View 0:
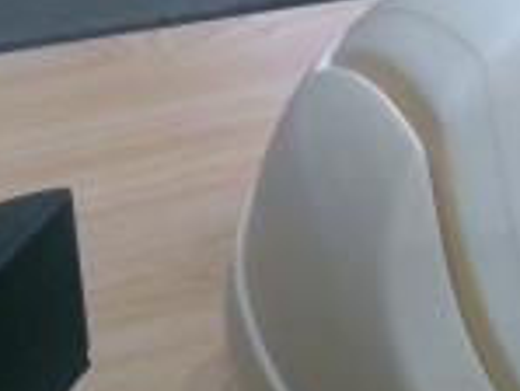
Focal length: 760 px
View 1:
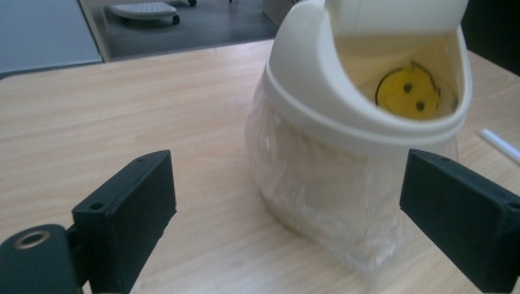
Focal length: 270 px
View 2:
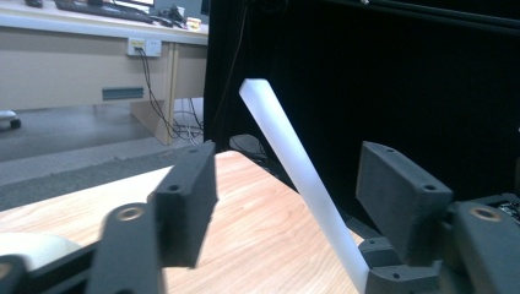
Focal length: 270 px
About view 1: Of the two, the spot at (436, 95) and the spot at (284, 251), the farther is the spot at (284, 251).
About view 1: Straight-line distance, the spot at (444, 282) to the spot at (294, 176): 17.0 cm.
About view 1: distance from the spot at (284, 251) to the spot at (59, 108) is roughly 32.6 cm
